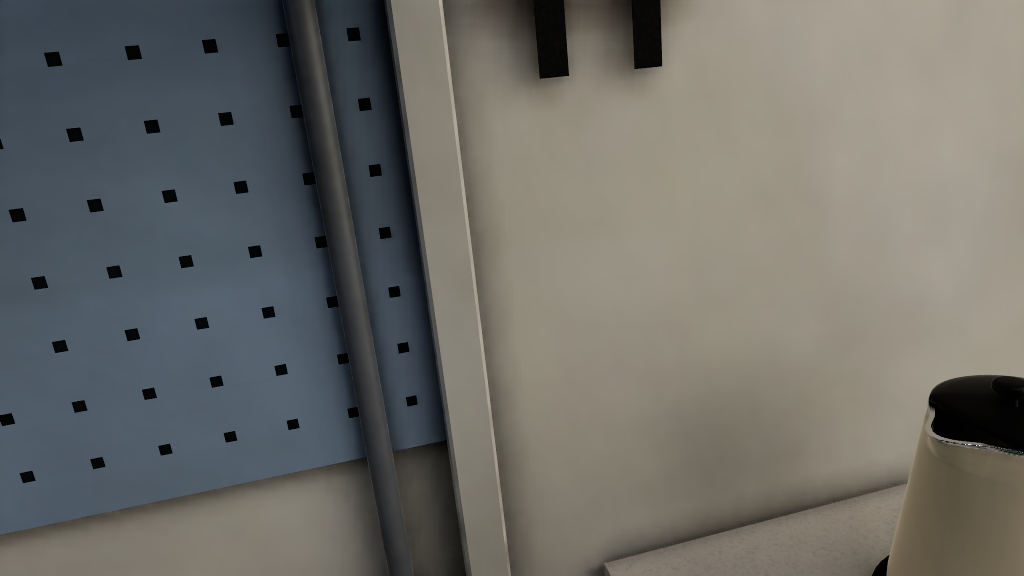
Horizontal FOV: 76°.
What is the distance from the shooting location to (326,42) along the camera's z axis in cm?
48.3

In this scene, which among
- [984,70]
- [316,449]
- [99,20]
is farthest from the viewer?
[984,70]

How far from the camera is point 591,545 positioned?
0.685 meters

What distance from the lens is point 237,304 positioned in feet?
1.696

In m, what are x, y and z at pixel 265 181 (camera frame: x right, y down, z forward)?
(-0.186, -0.080, 0.498)

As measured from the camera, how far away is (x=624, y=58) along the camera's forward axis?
0.558 meters

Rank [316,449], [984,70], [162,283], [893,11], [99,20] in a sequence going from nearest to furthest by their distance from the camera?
[99,20]
[162,283]
[316,449]
[893,11]
[984,70]

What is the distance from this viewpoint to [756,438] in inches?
27.57

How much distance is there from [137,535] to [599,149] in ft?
1.700

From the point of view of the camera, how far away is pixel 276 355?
535 millimetres

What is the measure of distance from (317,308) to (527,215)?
7.59 inches

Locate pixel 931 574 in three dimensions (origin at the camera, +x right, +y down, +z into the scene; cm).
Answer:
(32.8, 22.4, 51.6)

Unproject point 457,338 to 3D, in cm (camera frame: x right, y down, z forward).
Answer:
(-4.5, 4.2, 54.5)

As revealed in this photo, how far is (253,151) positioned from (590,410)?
0.379m

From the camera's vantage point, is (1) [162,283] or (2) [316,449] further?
(2) [316,449]

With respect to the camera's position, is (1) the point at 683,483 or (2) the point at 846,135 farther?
(1) the point at 683,483

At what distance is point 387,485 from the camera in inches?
22.46

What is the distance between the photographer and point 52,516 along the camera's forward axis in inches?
20.70

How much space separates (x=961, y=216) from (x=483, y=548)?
1.943 ft

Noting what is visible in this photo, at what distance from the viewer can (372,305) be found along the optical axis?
1.782 ft

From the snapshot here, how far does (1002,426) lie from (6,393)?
732 millimetres

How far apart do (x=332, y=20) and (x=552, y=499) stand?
1.559ft

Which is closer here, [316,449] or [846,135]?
[316,449]
